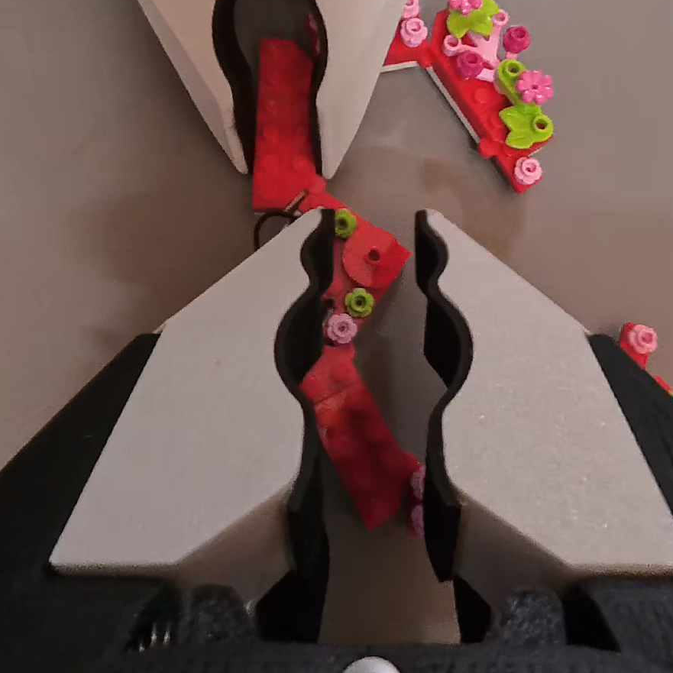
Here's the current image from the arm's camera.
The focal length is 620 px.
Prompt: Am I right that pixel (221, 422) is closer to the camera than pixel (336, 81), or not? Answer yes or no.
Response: Yes.

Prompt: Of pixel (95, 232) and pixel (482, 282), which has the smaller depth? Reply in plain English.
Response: Pixel (482, 282) is nearer.

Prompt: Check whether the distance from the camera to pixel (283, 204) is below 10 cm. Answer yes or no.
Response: No.

